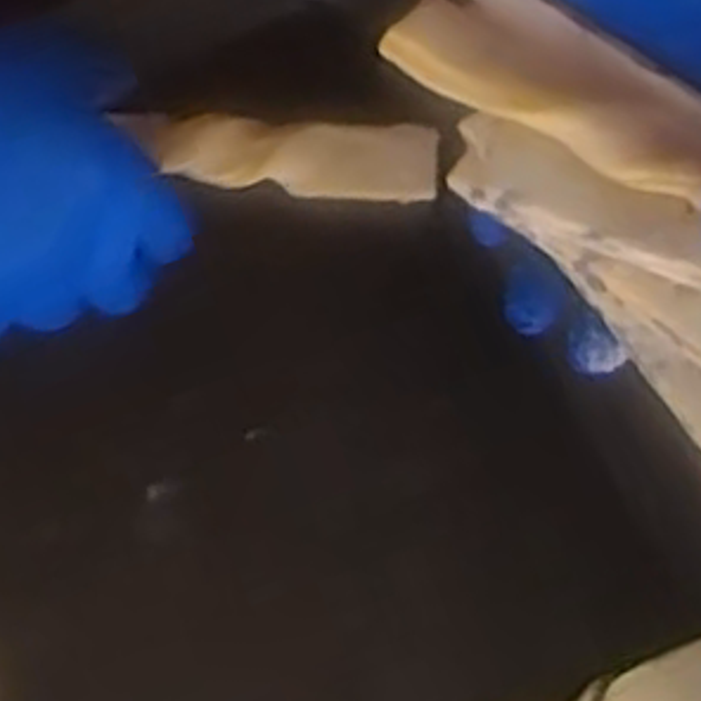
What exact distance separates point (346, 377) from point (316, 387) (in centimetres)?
1.1

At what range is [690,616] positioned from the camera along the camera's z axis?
440mm

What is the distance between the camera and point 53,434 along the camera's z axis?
1.517 feet

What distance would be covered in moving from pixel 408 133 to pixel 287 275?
6.4 centimetres

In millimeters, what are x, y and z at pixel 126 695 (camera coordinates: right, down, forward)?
(-72, 110, 446)

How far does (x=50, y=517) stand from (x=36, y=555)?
13mm

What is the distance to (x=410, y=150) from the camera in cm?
47.1

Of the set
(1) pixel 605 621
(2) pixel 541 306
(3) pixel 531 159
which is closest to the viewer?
(3) pixel 531 159

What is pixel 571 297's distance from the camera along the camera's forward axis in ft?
1.24

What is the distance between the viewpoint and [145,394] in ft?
1.52

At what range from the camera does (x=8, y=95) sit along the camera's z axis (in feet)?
1.23

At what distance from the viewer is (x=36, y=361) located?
0.47 m

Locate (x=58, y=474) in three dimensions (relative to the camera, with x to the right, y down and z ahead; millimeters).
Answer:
(-98, 41, 461)

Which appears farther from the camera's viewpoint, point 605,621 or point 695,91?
point 605,621

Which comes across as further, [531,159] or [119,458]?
[119,458]

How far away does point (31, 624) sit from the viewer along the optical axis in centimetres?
45.1

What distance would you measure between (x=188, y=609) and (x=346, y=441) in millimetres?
75

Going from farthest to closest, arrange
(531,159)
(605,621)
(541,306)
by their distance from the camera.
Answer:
1. (605,621)
2. (541,306)
3. (531,159)

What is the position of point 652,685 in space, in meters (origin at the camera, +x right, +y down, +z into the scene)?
(0.092, 0.102, 0.435)

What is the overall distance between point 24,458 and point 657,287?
0.22m

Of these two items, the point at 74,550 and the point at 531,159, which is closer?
the point at 531,159

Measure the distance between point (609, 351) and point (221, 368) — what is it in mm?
145

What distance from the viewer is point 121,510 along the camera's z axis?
1.504ft
